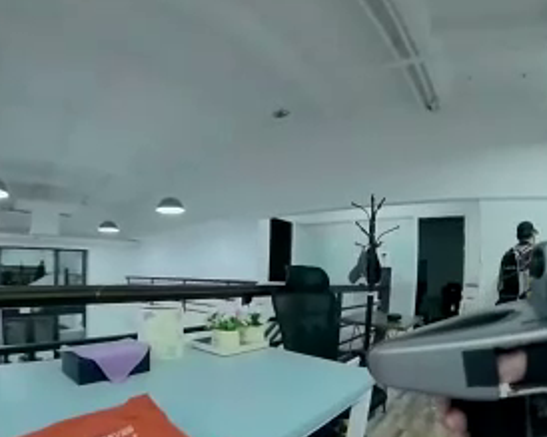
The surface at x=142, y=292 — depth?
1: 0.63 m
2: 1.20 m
2: 1.20 m
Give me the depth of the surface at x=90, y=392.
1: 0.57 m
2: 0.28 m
1: 0.57 m
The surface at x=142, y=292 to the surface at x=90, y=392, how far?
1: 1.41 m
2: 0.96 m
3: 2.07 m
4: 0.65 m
4: 0.65 m
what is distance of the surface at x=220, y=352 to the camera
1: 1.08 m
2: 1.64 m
1: 1.08 m
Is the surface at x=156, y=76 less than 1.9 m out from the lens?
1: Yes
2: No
2: No
